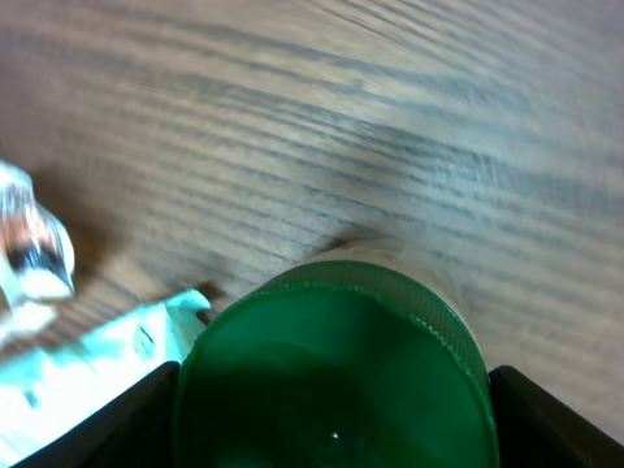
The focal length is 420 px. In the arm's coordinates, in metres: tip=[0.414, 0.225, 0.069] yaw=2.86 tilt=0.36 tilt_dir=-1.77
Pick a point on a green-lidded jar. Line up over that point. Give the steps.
Green-lidded jar: pixel (334, 371)
Going straight down, the gripper lands at: (349, 387)
Offset right in the image ≈ -0.001 m
Offset up in the image ≈ 0.012 m
Image right, in the arm's axes = (cos(yaw), sin(yaw)) = (cos(2.86), sin(2.86)) = (-0.961, 0.278)
Image up, in the arm's axes = (-sin(yaw), cos(yaw)) = (-0.278, -0.961)
Move = offset right * image right + offset up * image up = -0.001 * (-0.961, 0.278) + 0.012 * (-0.278, -0.961) = (-0.002, -0.012) m
New position = tip + move = (0.414, 0.225) + (-0.002, -0.012) = (0.412, 0.213) m
Length of the move = sqrt((-0.002)^2 + (-0.012)^2) = 0.012 m
Lined up already (within 0.02 m)? 0.012 < 0.02, so yes
